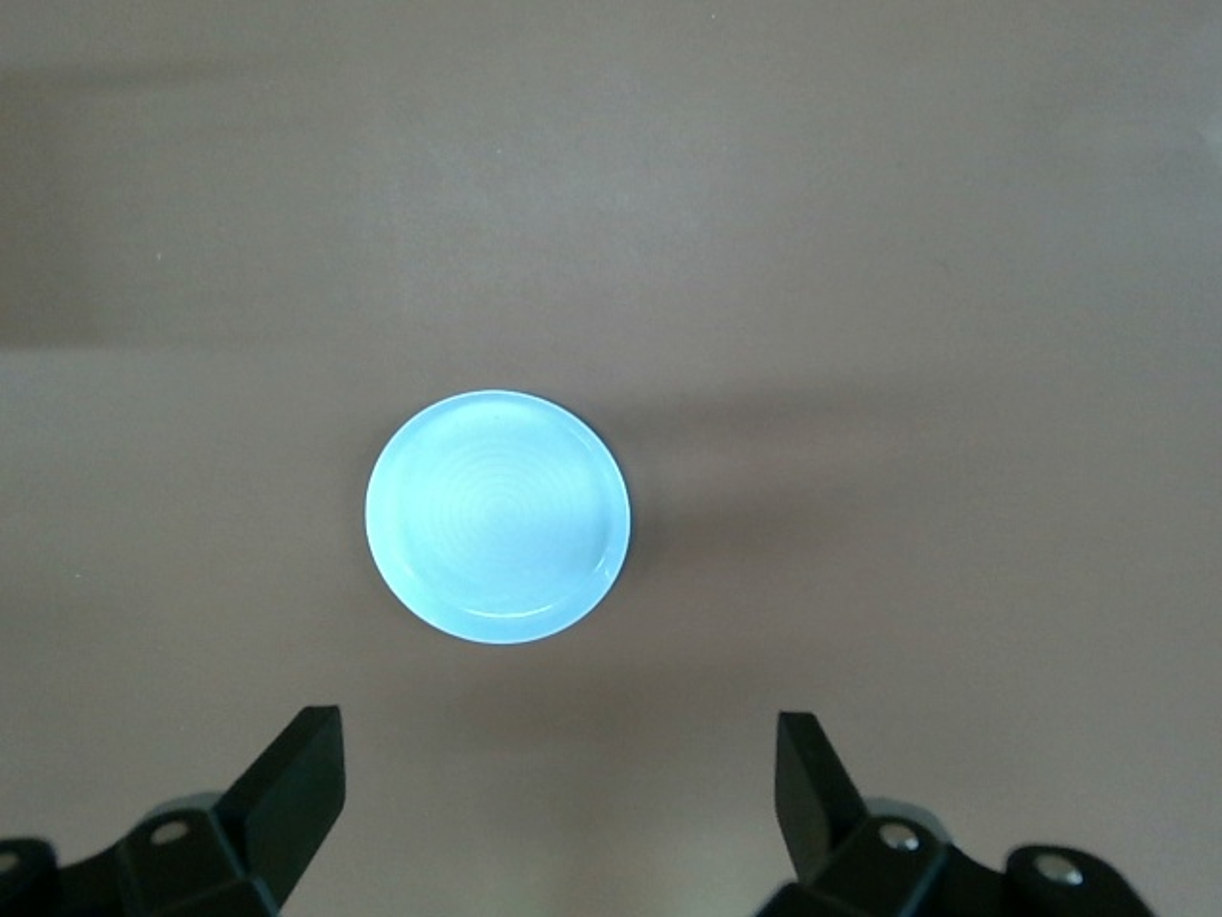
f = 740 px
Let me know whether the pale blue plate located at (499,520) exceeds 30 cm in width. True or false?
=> false
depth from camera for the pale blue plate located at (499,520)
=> Looks like 53.6 cm.
